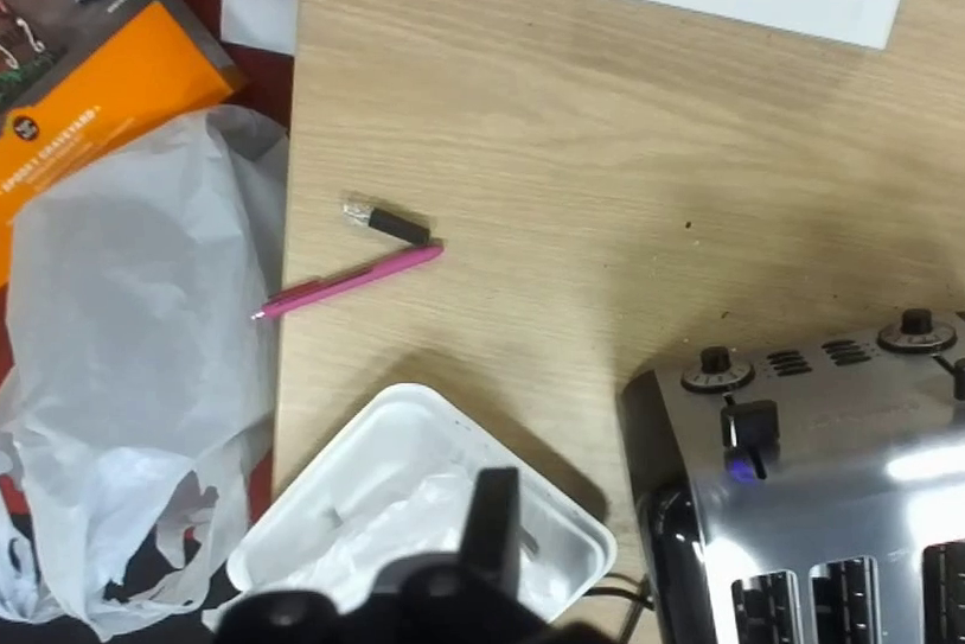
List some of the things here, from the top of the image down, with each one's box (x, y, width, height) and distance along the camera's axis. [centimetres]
1. pink pen: [253, 246, 190, 73], 60.6 cm
2. white plastic tray: [226, 384, 390, 236], 63.7 cm

